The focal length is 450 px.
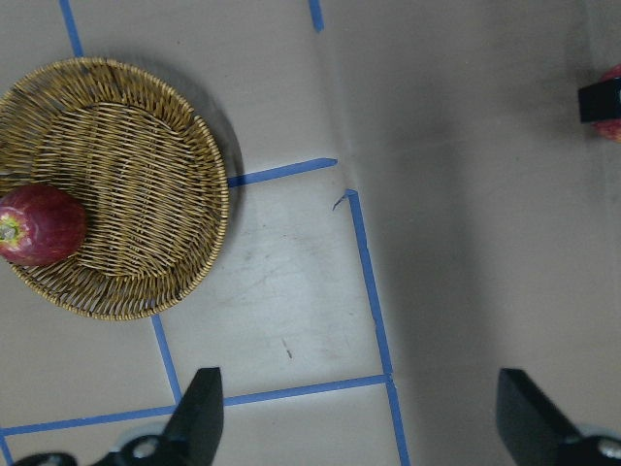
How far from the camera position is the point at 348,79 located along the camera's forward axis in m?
0.42

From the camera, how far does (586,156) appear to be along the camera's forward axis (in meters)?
0.42

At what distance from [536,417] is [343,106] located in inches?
13.99

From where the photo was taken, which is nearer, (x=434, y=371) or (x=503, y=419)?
(x=503, y=419)

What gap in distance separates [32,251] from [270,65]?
0.908 ft

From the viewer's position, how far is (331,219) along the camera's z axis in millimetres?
451

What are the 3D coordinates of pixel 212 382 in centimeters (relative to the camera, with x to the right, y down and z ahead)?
(-3.1, 4.6, 13.6)

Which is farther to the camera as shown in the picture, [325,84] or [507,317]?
[507,317]

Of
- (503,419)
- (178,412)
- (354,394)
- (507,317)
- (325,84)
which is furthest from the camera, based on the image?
(354,394)

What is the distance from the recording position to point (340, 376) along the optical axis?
1.580ft

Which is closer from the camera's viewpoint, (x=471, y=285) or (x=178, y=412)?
(x=178, y=412)

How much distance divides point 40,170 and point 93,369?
22.5 cm

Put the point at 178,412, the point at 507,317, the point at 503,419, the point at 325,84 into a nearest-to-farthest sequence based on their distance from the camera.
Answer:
1. the point at 178,412
2. the point at 503,419
3. the point at 325,84
4. the point at 507,317

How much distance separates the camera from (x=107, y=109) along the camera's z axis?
0.44 meters

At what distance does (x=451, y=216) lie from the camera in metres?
0.44

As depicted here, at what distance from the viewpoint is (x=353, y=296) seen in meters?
0.46

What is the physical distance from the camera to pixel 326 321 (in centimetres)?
47.1

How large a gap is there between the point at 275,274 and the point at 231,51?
8.76 inches

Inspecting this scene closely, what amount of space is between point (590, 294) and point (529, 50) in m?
0.24

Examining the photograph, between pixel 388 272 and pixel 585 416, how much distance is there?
25.9cm

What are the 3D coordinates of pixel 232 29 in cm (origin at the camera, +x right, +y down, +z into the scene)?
(-7.8, -19.2, 42.4)

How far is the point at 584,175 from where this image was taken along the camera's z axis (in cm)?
42.3

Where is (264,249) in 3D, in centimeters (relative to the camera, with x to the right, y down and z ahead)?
(-5.2, 1.8, 46.2)
